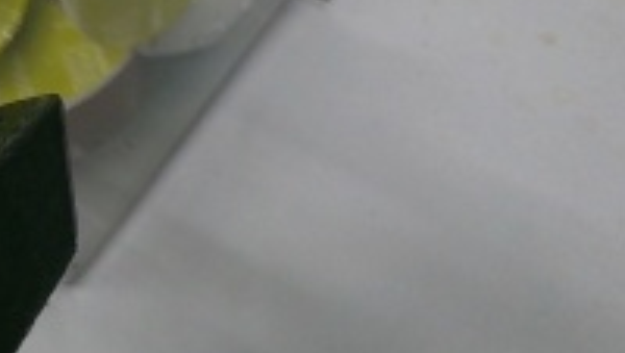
how far is the point at [576, 148] from the point at [489, 232] in real life
A. 1.4 cm
B. 2.3 cm
C. 3.7 cm
D. 6.2 cm
C
Give the depth of the point at [295, 198] relative to the camera.
A. 17.9 cm
B. 38.2 cm
C. 81.4 cm
A
How far does the camera sit from the point at [139, 251]?
A. 63.8 cm
B. 33.1 cm
C. 17.1 cm
D. 123.3 cm
C
